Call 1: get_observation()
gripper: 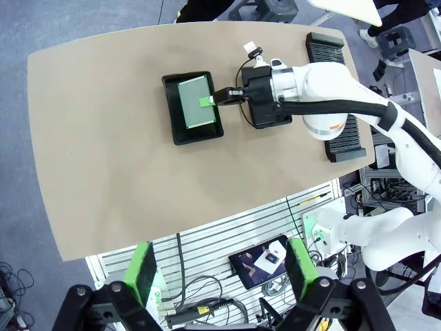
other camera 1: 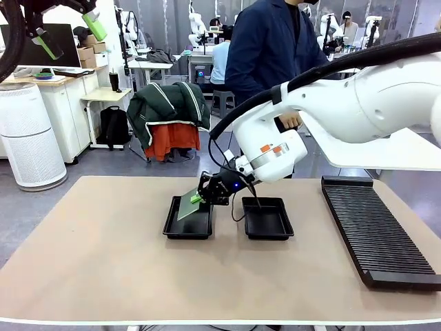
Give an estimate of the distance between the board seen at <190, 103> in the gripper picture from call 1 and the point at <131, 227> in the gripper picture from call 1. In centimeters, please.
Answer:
around 35.4 centimeters
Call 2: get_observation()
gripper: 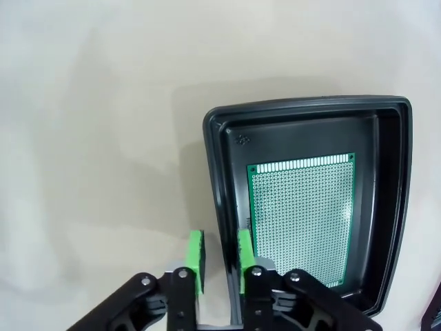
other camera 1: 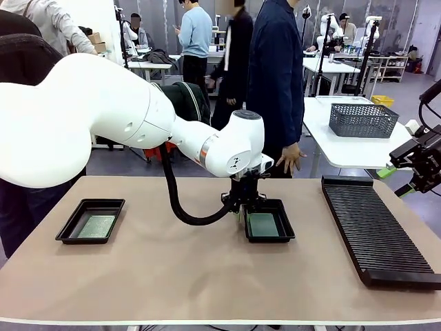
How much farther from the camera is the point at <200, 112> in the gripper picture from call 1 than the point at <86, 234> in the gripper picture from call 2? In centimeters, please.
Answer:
43.6 centimeters
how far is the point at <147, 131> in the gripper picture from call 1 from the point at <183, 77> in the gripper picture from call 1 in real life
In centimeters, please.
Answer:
around 17.6 centimeters
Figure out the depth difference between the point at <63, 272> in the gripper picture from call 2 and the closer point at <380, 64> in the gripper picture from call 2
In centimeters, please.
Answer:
around 2.8 centimeters
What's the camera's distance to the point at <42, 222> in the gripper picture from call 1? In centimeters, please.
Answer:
around 123.2 centimeters
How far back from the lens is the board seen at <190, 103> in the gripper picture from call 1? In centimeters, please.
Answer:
around 60.9 centimeters
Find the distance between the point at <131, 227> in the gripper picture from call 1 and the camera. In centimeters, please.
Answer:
around 61.6 centimeters
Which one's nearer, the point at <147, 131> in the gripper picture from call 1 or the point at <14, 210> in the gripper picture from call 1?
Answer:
the point at <147, 131> in the gripper picture from call 1
